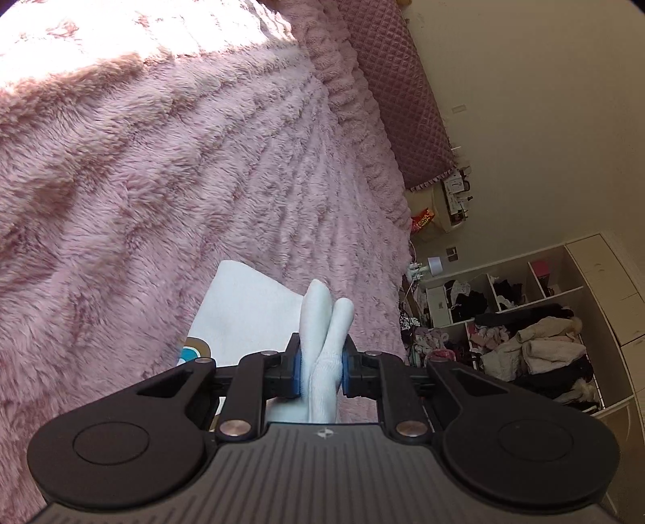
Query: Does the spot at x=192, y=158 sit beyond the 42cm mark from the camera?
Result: No.
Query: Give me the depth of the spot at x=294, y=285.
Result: 40.5cm.
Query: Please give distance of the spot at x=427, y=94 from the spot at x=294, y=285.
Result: 165.2cm.
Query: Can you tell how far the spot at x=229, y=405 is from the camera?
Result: 7.0cm.
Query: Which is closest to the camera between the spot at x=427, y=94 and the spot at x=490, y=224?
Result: The spot at x=427, y=94.
